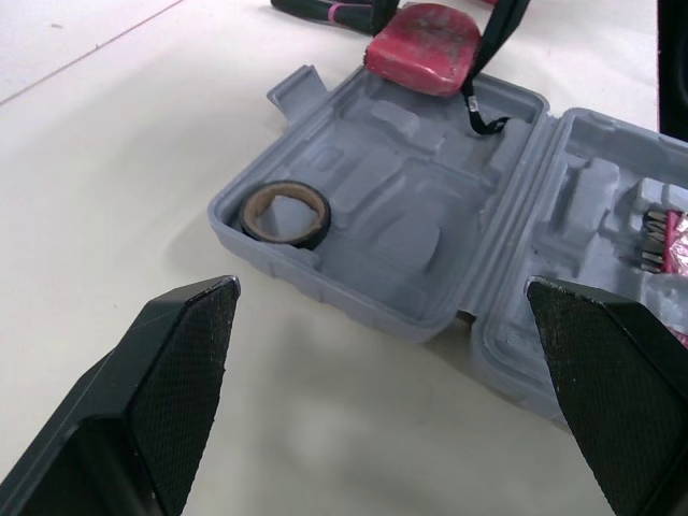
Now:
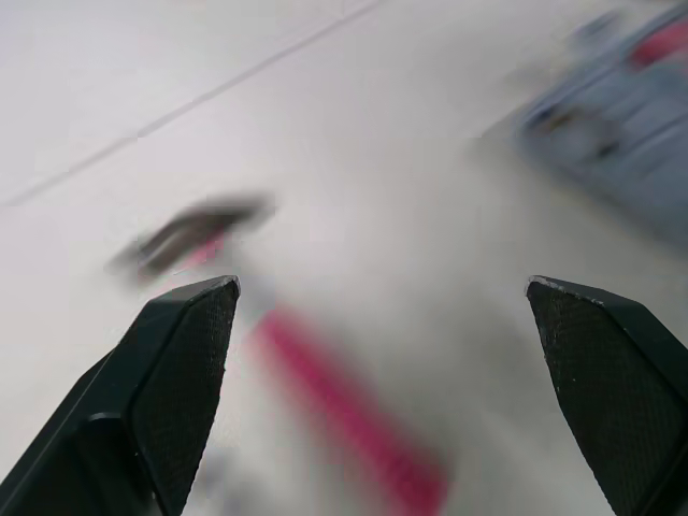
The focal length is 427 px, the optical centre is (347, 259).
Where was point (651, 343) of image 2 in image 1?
on the gripper
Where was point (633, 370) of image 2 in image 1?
on the gripper
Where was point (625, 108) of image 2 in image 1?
[345, 167]
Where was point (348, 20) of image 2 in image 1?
[28, 96]
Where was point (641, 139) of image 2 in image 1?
[364, 202]
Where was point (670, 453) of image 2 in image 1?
on the gripper
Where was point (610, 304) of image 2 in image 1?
on the gripper
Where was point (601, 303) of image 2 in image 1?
on the gripper
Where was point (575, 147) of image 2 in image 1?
[290, 230]
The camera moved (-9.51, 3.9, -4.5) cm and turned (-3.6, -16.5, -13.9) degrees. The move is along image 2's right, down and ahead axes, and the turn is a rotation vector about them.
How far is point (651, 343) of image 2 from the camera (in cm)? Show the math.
Match in image 1: it moves with the camera, so can't triangulate
Depth ≈ 6.5 cm
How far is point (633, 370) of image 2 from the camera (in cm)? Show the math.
Match in image 1: it moves with the camera, so can't triangulate
Depth ≈ 6.5 cm
